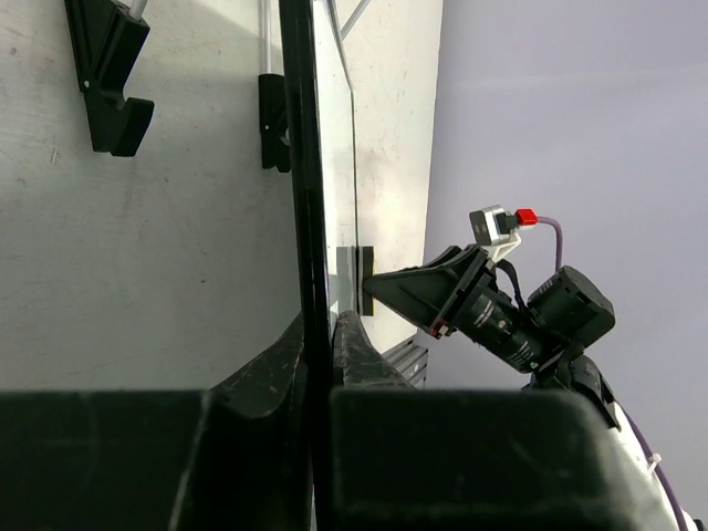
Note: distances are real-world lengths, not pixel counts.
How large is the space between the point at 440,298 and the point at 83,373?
0.315 metres

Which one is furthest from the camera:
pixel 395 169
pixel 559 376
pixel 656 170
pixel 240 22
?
pixel 656 170

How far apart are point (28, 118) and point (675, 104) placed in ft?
2.676

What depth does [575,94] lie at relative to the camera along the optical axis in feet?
2.343

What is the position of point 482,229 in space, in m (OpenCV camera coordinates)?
(0.150, -0.044, 0.475)

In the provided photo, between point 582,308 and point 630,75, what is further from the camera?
point 630,75

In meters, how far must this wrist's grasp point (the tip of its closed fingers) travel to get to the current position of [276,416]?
0.088

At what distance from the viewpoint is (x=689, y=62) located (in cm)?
64.6

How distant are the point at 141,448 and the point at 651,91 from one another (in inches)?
33.63

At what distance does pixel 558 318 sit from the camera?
424mm

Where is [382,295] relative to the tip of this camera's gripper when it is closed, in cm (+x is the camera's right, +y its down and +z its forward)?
(4.2, 1.0, 28.6)

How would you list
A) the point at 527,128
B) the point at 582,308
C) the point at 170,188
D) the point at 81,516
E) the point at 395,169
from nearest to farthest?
1. the point at 81,516
2. the point at 170,188
3. the point at 582,308
4. the point at 395,169
5. the point at 527,128

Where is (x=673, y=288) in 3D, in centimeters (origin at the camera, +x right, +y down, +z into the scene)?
(51.2, 2.9, 67.1)

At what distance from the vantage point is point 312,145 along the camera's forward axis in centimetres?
8.5

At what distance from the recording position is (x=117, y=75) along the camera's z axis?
0.668ft

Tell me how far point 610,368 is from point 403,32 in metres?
0.624

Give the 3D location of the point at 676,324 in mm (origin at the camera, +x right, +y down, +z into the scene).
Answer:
(518, 86, 673)

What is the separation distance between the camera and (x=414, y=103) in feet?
2.180

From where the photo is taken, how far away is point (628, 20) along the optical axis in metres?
0.676

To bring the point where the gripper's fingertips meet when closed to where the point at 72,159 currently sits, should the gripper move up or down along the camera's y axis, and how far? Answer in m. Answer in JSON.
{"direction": "up", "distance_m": 0.071}

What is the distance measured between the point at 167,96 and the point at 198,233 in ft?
0.286

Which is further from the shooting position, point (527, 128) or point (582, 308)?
point (527, 128)

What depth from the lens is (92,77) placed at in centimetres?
20.3

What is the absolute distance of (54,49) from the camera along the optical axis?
0.200m

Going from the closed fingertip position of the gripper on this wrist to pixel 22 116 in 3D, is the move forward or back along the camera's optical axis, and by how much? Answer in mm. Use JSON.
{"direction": "forward", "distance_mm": 41}

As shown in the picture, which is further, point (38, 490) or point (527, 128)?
point (527, 128)

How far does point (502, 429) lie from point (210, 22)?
1.053ft
